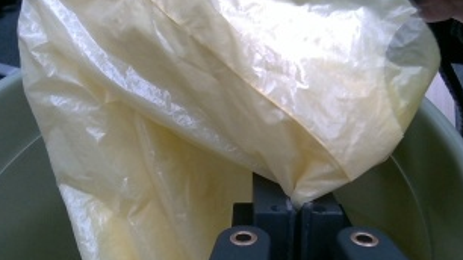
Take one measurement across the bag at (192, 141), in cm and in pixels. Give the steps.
Physical size ≈ 10.8 cm
Endpoints: (44, 141), (398, 141)
Size in pixels = 398 - 44 = 354 px
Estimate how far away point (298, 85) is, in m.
0.086
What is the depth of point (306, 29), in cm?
9.3
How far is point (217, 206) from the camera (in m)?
0.127
